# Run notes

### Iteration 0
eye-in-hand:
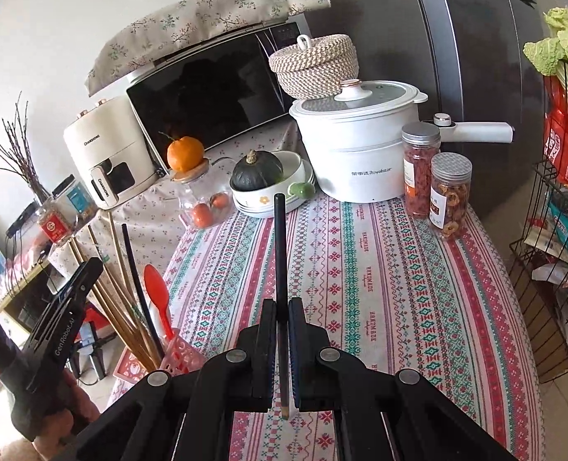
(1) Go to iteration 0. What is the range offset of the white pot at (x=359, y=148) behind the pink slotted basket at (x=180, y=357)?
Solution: Approximately 12.6 centimetres.

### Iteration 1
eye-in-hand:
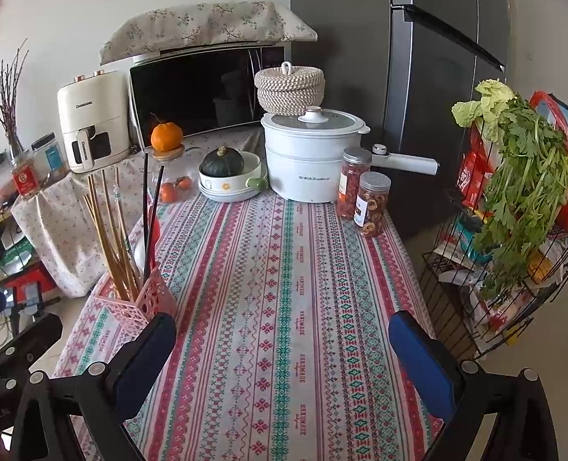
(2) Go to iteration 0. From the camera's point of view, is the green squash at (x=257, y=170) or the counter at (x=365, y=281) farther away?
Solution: The green squash.
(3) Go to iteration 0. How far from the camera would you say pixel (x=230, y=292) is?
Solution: Approximately 38.6 centimetres.
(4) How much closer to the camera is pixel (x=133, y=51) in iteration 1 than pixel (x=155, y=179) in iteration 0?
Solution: 25.8 centimetres.
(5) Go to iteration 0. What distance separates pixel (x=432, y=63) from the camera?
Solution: Approximately 39.6 centimetres.
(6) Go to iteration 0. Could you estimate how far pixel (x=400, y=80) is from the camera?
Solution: Approximately 52.0 centimetres.
